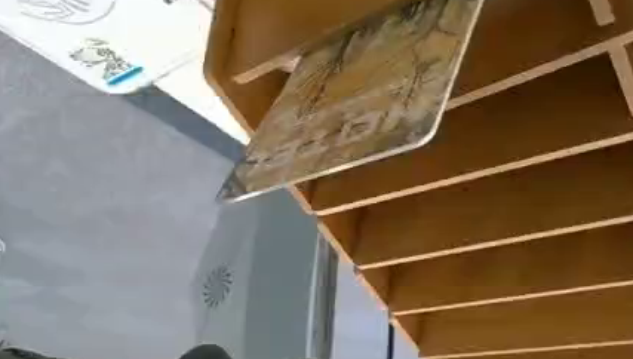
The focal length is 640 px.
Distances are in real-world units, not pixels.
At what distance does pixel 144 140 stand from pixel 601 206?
1.797m

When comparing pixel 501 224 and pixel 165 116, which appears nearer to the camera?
pixel 501 224

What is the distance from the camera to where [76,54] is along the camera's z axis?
0.817 ft

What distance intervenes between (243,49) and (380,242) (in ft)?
0.263

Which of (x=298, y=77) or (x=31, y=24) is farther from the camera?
(x=31, y=24)

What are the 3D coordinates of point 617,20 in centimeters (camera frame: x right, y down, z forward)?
(6.5, -3.4, 14.7)

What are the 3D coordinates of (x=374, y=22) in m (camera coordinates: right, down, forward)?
(0.014, -0.038, 0.163)

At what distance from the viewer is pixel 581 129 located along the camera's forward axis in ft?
0.550

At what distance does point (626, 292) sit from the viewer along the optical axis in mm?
213

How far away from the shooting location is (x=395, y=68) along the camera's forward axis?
0.447 feet

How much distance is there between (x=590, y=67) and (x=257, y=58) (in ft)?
0.295

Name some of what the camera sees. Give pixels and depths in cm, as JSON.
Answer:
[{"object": "patterned card", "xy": [366, 83], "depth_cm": 13.8}]

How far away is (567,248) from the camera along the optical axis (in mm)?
209

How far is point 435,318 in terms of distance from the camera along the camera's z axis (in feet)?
0.821

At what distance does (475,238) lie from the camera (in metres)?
0.201

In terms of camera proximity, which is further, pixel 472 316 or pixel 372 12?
pixel 472 316

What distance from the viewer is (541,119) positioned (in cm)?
17.7

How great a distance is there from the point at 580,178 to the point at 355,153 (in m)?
0.099
